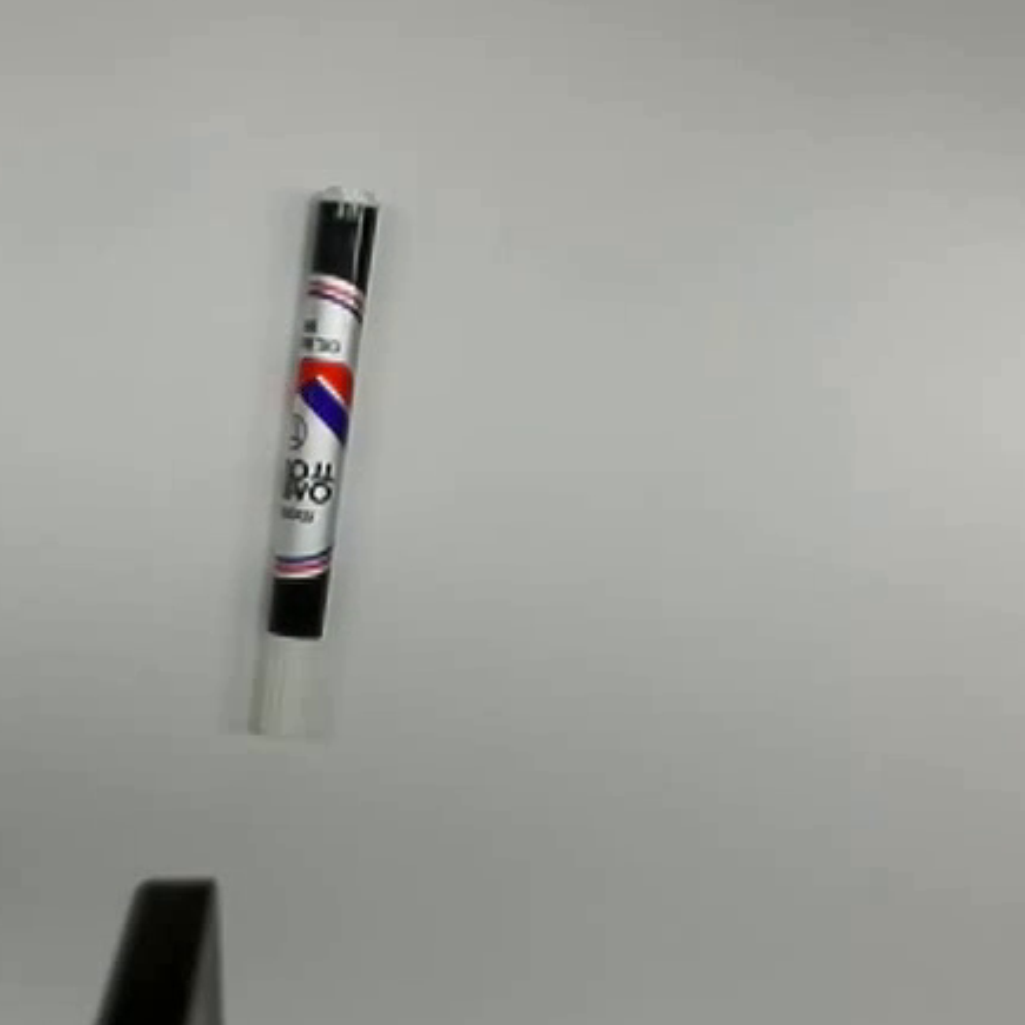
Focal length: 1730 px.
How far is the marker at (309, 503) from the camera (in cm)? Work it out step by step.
Physical size ≈ 15.0 cm
Endpoints: (282, 736), (346, 189)
Size in the image = √((346 − 282)² + (736 − 189)²) = 551 px
Distance = focal length × physical size / size in the image = 1730 × 15.0 / 551 = 47.1 cm
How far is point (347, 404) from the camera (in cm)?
46.9
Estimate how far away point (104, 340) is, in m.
0.455
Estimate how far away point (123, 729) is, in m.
0.479
